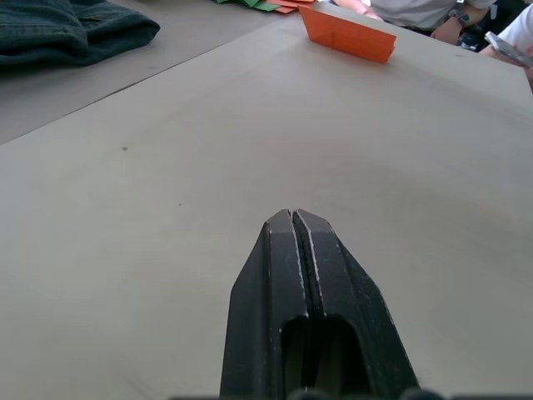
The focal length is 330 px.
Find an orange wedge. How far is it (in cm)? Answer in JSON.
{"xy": [346, 36], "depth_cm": 45.0}
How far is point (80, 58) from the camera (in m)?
0.313
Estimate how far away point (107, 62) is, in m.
0.335
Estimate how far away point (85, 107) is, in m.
0.272
